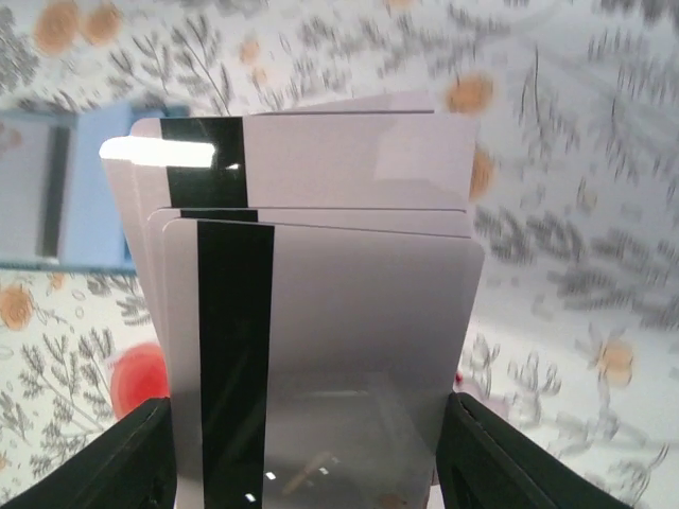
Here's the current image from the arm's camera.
How far away does the spot at pixel (117, 169) sit from the point where this was shot? About 0.075 m
Determine whether the spot at pixel (676, 297) is positioned farther from the camera than the spot at pixel (467, 248). Reply YES or NO. YES
Which of these two is further from the camera: the spot at pixel (55, 278), the spot at pixel (425, 352)? The spot at pixel (55, 278)
